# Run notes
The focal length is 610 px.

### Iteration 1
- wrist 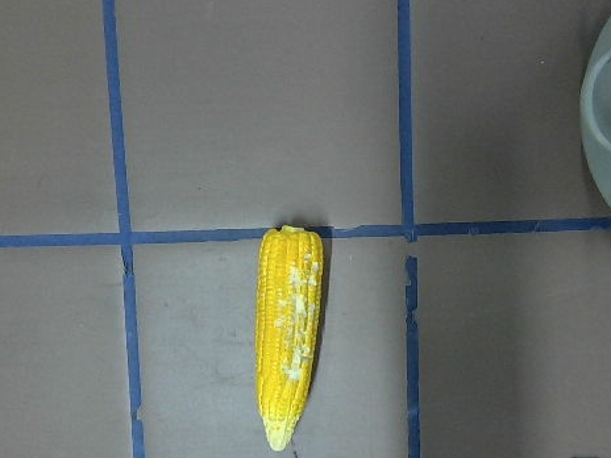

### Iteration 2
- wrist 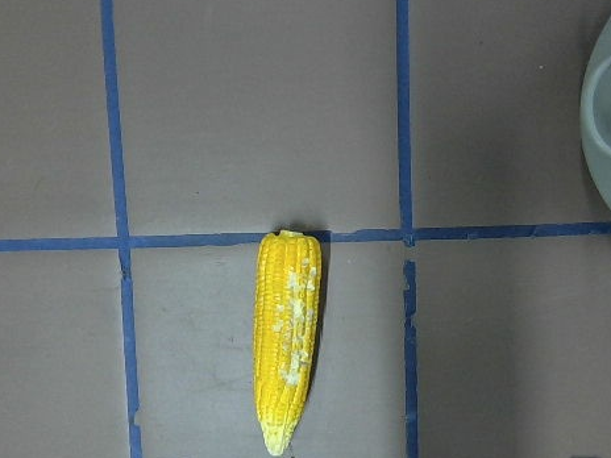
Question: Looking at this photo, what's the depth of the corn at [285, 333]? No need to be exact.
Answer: The corn at [285, 333] lies at roughly 0.46 m from the camera.

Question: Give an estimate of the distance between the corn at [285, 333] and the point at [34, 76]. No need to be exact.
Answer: The corn at [285, 333] and the point at [34, 76] sit about 0.30 m from each other.

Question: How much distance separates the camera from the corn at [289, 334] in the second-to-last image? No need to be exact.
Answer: The z-distance from the camera to the corn at [289, 334] in the second-to-last image is 0.47 m.

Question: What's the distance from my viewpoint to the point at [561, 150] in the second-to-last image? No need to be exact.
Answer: Measured from the camera, the point at [561, 150] in the second-to-last image is 0.49 m away.

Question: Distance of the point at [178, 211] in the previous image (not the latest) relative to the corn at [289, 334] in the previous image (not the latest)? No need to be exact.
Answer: The direct distance between the corn at [289, 334] in the previous image (not the latest) and the point at [178, 211] in the previous image (not the latest) works out to 0.14 m.

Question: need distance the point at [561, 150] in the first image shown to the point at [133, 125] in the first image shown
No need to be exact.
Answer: The vector from the point at [561, 150] in the first image shown to the point at [133, 125] in the first image shown has a length of 0.35 m.

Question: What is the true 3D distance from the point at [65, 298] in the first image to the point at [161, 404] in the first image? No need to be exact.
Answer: The real-world distance between the point at [65, 298] in the first image and the point at [161, 404] in the first image is approximately 0.12 m.

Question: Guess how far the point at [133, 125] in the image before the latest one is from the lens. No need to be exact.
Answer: The depth of the point at [133, 125] in the image before the latest one is 0.51 m.

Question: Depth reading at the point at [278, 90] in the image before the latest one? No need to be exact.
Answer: As far as I can tell, the point at [278, 90] in the image before the latest one is 0.50 m from the camera.

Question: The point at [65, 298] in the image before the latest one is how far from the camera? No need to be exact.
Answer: From where the picture was taken, the point at [65, 298] in the image before the latest one is about 0.53 m away.

